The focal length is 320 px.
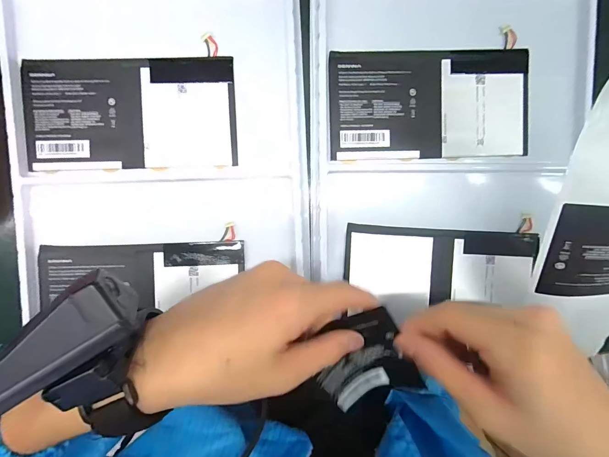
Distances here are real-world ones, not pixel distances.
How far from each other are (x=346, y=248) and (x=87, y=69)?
10.48 inches

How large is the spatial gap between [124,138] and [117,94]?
0.121 feet

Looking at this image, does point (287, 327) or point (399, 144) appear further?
point (399, 144)

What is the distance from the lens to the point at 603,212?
0.198 metres

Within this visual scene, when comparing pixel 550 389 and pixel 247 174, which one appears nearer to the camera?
pixel 550 389

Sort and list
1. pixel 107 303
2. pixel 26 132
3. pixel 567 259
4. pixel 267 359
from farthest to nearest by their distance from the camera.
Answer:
1. pixel 26 132
2. pixel 567 259
3. pixel 267 359
4. pixel 107 303

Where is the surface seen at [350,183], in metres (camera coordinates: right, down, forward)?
(0.040, -0.039, 0.281)

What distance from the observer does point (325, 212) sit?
0.917 ft

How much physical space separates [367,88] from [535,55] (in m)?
0.148

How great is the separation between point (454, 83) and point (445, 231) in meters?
0.130

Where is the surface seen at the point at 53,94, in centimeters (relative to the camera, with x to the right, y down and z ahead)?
(-21.0, -11.2, 27.0)

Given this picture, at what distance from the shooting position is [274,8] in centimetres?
27.1

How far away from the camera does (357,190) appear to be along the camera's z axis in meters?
0.283

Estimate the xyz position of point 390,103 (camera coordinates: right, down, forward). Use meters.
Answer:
(0.075, -0.108, 0.278)

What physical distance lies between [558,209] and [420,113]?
131 mm

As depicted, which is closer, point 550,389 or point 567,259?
point 550,389

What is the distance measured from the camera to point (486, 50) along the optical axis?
0.929 feet

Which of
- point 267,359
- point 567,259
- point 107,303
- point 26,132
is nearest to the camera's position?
point 107,303

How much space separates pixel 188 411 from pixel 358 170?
251 mm

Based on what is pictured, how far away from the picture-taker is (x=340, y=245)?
0.286 metres

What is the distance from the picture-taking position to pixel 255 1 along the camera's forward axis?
27.0cm

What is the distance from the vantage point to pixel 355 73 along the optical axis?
0.277 metres

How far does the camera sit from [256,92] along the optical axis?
28.0 centimetres
